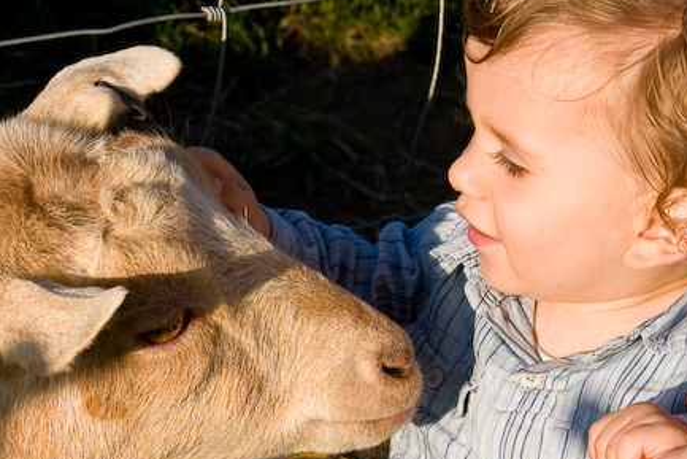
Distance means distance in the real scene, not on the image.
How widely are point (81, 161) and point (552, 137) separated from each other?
944 mm

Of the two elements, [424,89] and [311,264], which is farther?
[424,89]

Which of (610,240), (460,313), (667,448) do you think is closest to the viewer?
(667,448)

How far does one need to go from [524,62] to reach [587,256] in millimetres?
378

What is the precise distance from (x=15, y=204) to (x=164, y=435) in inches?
21.5

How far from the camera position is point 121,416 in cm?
231

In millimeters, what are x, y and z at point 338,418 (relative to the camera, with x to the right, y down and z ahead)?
(-10, 398, 2460)

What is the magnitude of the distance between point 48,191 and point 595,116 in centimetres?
105

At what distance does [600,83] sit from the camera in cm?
208

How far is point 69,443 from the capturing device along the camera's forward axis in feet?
7.56

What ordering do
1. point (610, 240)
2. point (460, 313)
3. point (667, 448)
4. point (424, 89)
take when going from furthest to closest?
point (424, 89) → point (460, 313) → point (610, 240) → point (667, 448)

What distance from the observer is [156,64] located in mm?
2520

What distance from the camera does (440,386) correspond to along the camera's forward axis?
2539mm

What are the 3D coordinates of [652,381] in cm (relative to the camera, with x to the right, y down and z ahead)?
(60, 29, 224)

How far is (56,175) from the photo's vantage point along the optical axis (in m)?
2.32

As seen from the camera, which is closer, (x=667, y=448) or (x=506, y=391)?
(x=667, y=448)

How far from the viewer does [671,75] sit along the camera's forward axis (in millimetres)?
2029

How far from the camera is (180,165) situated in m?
2.50

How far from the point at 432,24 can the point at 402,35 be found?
15 centimetres

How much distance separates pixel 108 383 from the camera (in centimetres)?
229

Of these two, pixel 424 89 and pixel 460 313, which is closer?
pixel 460 313

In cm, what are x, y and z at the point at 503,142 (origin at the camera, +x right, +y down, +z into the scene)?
(30, -16, 220)

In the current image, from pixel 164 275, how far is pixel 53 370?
13.0 inches
